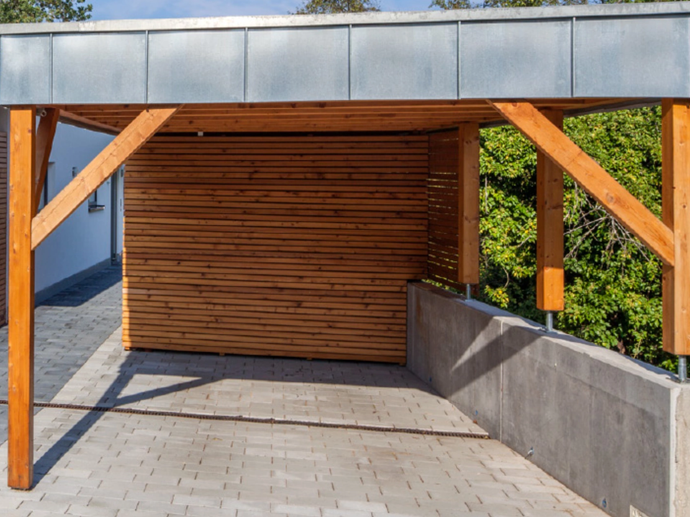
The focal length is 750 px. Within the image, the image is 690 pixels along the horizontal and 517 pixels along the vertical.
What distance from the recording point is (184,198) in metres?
10.3

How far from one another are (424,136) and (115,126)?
12.8 feet

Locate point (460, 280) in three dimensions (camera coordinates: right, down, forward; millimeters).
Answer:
(1296, 246, 8390)

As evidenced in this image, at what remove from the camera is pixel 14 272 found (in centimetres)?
565

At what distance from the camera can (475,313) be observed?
7.64 m

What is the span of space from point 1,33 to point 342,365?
5.95 m

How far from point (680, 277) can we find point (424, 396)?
13.8 ft

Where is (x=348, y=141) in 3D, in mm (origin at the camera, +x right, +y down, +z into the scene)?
(50, -1565, 10022)

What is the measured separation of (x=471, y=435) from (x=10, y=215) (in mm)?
4534

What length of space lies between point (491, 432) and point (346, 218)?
386 cm

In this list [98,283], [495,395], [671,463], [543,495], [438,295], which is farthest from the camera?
[98,283]

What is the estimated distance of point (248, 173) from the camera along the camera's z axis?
33.4ft

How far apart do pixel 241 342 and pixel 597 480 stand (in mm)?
5888

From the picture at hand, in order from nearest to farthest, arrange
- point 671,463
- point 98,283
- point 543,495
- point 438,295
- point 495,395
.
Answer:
point 671,463 < point 543,495 < point 495,395 < point 438,295 < point 98,283

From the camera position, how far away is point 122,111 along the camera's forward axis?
6.67 meters

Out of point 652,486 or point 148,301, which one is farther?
point 148,301

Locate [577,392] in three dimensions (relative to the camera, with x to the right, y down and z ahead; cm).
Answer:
(175, 101, 563)

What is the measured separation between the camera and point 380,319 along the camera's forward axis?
33.0ft

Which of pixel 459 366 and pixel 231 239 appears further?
pixel 231 239

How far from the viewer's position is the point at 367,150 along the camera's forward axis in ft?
32.8

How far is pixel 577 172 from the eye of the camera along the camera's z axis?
5106 mm

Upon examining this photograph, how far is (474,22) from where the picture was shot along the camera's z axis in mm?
5247

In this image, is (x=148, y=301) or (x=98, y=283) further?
(x=98, y=283)
